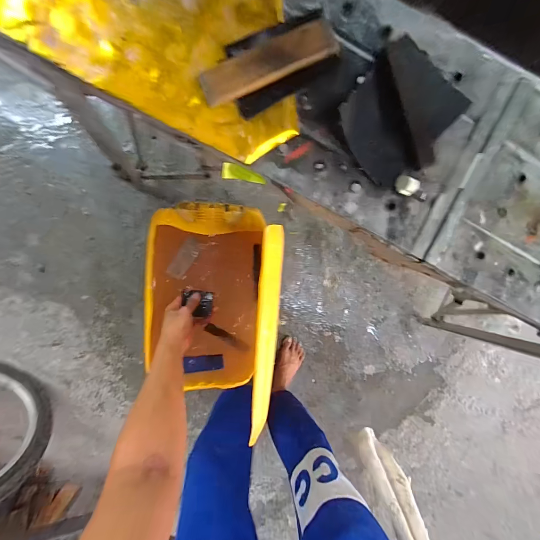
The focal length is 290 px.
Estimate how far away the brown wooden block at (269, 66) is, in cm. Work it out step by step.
Edges: (201, 89), (331, 28)
Real size ≈ 15.6 cm
Apparent size = √((331 - 201)² + (89 - 28)²) = 144 px
Distance from the camera = focal length × real size / apparent size = 290 × 15.6 / 144 = 31.4 cm
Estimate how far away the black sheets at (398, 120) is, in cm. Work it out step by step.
Edges: (355, 159), (442, 72)
Real size ≈ 14.2 cm
Apparent size = √((442 - 355)² + (159 - 72)²) = 123 px
Distance from the camera = focal length × real size / apparent size = 290 × 14.2 / 123 = 33.5 cm
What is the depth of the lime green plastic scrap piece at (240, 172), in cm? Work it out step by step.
Edges: (221, 173), (265, 179)
Real size ≈ 5.4 cm
Apparent size = √((265 - 221)² + (179 - 173)²) = 44 px
Distance from the camera = focal length × real size / apparent size = 290 × 5.4 / 44 = 35.6 cm
